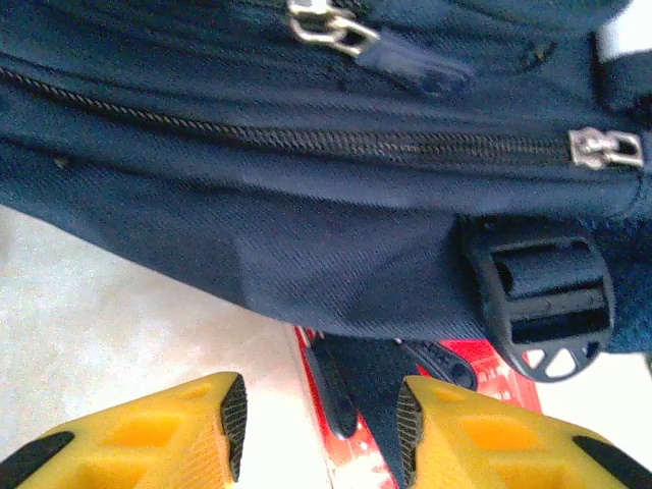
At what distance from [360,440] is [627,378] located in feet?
0.36

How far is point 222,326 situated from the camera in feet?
0.45

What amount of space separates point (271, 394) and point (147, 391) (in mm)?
41

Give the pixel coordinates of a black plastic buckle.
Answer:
(540, 301)

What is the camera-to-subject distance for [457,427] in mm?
67

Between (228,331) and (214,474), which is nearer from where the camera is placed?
(214,474)

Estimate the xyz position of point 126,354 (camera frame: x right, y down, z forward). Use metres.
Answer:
(-0.064, 0.035, 0.133)

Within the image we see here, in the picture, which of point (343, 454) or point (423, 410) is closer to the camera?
point (423, 410)

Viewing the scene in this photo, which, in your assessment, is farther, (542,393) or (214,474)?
(542,393)

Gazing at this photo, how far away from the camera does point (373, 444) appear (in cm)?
14.0

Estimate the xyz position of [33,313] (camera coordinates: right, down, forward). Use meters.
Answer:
(-0.094, 0.022, 0.131)

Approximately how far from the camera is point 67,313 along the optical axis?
132mm

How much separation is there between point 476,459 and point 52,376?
0.13 m

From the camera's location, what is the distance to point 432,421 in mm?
69

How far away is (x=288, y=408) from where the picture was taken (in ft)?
0.45

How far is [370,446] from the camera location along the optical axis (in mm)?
140

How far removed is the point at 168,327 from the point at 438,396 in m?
0.09

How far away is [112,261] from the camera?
0.445 ft
